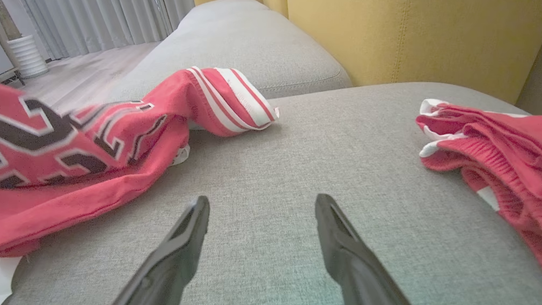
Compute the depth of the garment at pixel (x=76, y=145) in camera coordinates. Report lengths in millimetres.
188 millimetres.
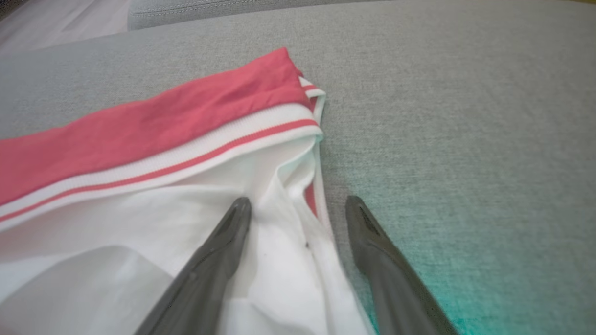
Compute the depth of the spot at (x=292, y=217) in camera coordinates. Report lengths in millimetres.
89 millimetres.
